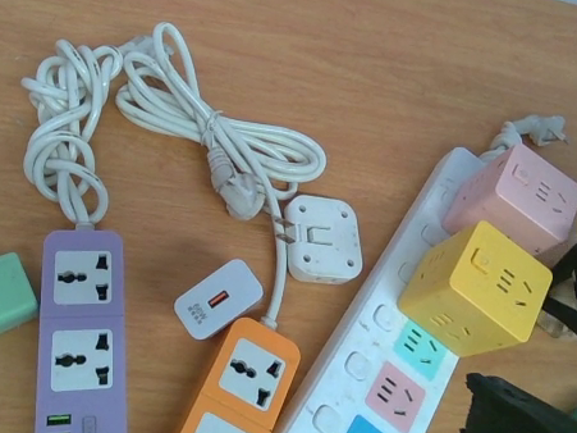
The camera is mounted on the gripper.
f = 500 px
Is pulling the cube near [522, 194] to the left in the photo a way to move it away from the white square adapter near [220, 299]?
No.

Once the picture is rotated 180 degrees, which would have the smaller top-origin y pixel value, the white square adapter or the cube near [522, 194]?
The white square adapter.

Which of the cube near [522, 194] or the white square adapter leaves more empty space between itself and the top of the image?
The white square adapter.

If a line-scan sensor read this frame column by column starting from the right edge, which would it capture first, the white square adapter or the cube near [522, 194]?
The cube.

